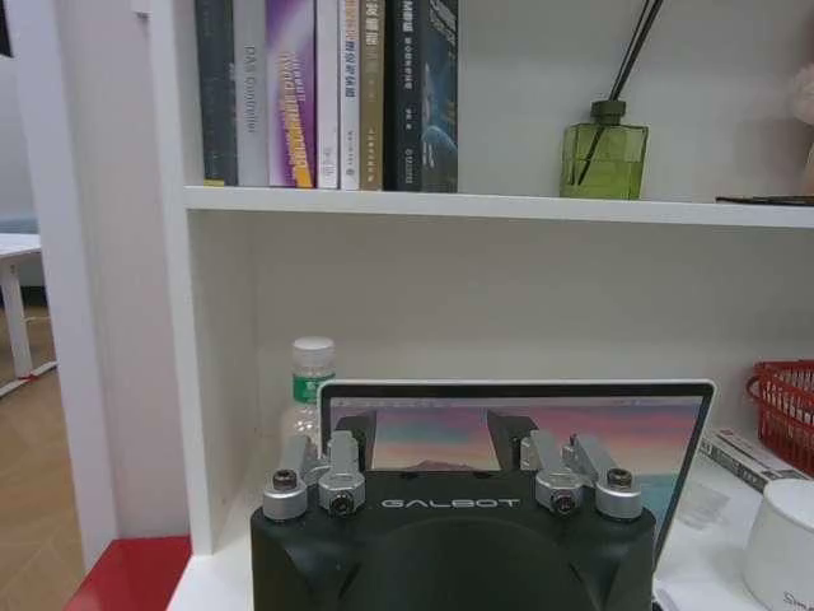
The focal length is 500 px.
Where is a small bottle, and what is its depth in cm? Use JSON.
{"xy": [603, 152], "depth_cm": 59.8}
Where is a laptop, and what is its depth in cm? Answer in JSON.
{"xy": [430, 423], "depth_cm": 35.5}
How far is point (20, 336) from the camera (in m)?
2.486
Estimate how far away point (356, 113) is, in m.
0.424
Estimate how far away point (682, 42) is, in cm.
61.1
